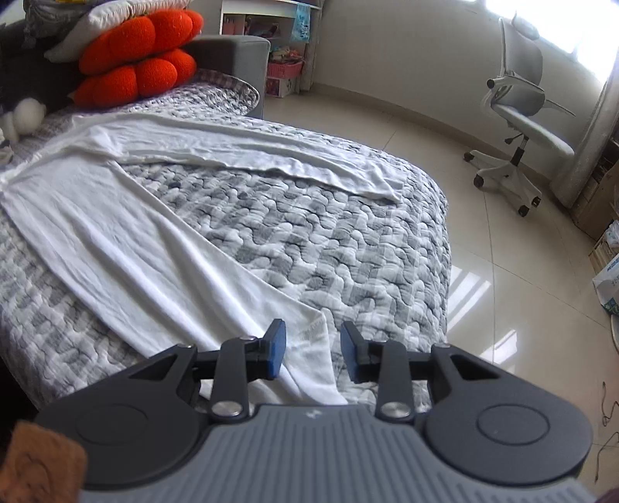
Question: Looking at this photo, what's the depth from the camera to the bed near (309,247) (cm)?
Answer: Around 25.1 cm.

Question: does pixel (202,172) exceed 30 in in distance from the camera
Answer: No.

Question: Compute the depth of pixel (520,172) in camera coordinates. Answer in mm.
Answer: Around 1279 mm.

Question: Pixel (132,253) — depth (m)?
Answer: Around 0.219 m.

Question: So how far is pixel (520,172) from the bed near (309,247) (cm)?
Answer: Around 165.2 cm.

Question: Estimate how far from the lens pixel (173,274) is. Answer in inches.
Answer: Around 8.3 in.

